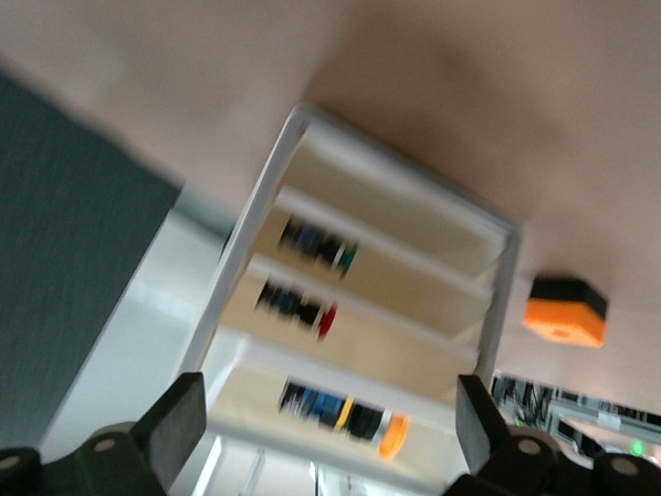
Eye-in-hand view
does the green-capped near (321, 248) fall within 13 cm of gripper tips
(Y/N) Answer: N
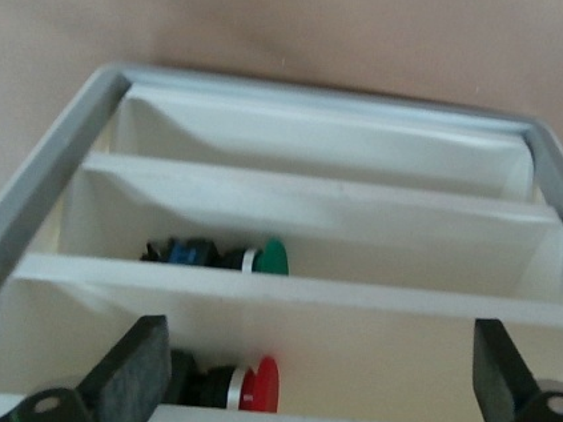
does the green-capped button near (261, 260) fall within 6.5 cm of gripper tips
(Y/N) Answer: N
